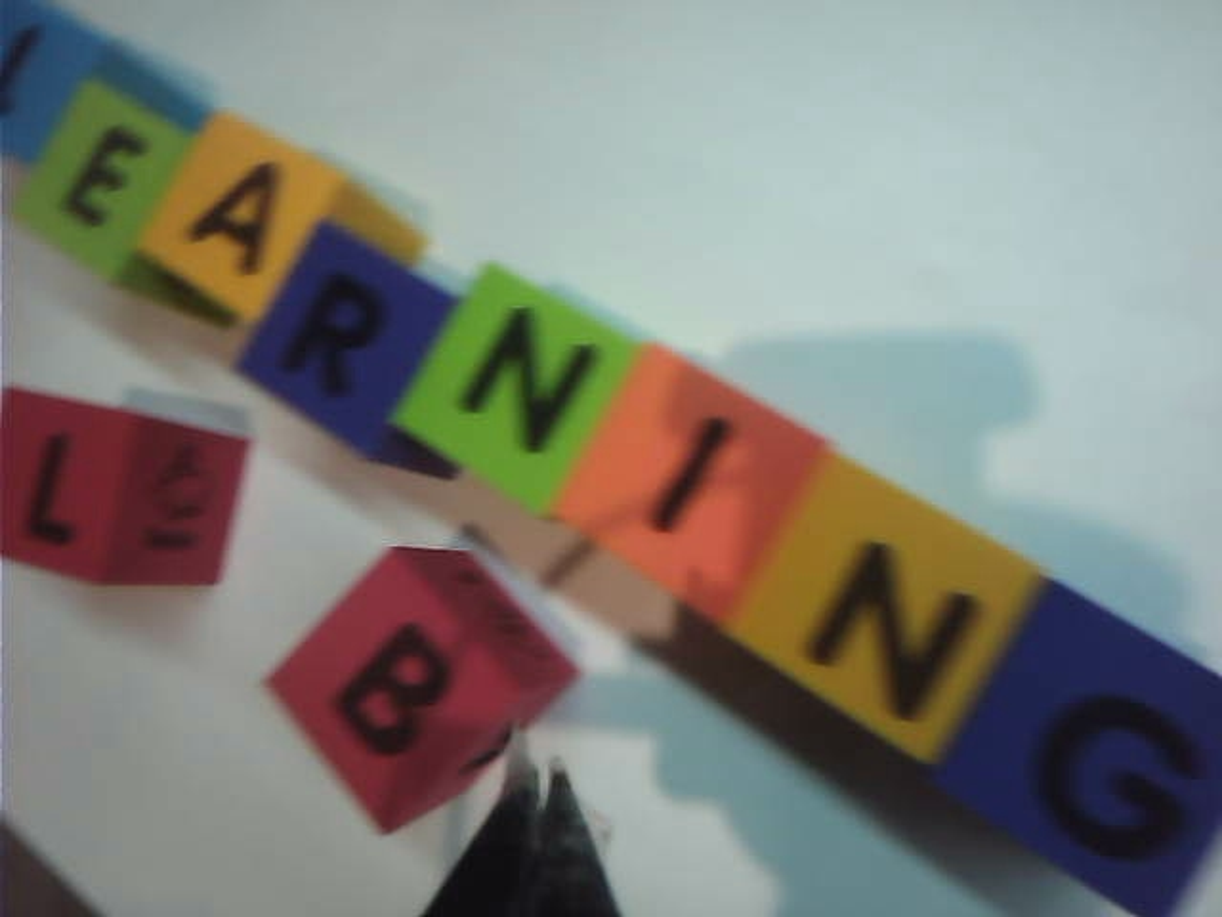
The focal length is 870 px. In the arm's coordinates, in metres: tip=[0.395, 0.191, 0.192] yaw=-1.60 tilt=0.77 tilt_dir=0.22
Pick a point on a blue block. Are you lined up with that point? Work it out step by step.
Blue block: at (1089, 749)
Spot straight below the gripper: (728, 691)
Offset right in the image ≈ 0.081 m
Offset up in the image ≈ -0.005 m
Image right, in the arm's axes = (cos(yaw), sin(yaw)) = (cos(-1.60), sin(-1.60)) = (-0.029, -1.000)
Image up, in the arm's axes = (-sin(yaw), cos(yaw)) = (1.000, -0.029)
Move = offset right × image right + offset up × image up = 0.081 × (-0.029, -1.000) + (-0.005) × (1.000, -0.029) = (-0.007, -0.081) m
New position = tip + move = (0.395, 0.191) + (-0.007, -0.081) = (0.388, 0.110) m
Distance to move = √((-0.007)² + (-0.081)²) = 0.081 m
Lined up (within 0.02 m)? 0.081 ≥ 0.02, so no
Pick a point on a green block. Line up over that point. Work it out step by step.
Green block: at (510, 392)
Spot straight below the gripper: (728, 691)
Offset right in the image ≈ -0.047 m
Offset up in the image ≈ 0.076 m
Image right, in the arm's axes = (cos(yaw), sin(yaw)) = (cos(-1.60), sin(-1.60)) = (-0.029, -1.000)
Image up, in the arm's axes = (-sin(yaw), cos(yaw)) = (1.000, -0.029)
Move = offset right × image right + offset up × image up = -0.047 × (-0.029, -1.000) + 0.076 × (1.000, -0.029) = (0.077, 0.045) m
New position = tip + move = (0.395, 0.191) + (0.077, 0.045) = (0.472, 0.236) m
Distance to move = √(0.077² + 0.045²) = 0.089 m
Already lined up (within 0.02 m)? 0.089 ≥ 0.02, so no
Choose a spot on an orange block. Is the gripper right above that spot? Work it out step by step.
Orange block: at (684, 486)
Spot straight below the gripper: (728, 691)
Offset right in the image ≈ -0.002 m
Offset up in the image ≈ 0.051 m
Image right, in the arm's axes = (cos(yaw), sin(yaw)) = (cos(-1.60), sin(-1.60)) = (-0.029, -1.000)
Image up, in the arm's axes = (-sin(yaw), cos(yaw)) = (1.000, -0.029)
Move = offset right × image right + offset up × image up = -0.002 × (-0.029, -1.000) + 0.051 × (1.000, -0.029) = (0.051, 0.001) m
New position = tip + move = (0.395, 0.191) + (0.051, 0.001) = (0.446, 0.192) m
Distance to move = √(0.051² + 0.001²) = 0.051 m
Lined up (within 0.02 m)? 0.051 ≥ 0.02, so no
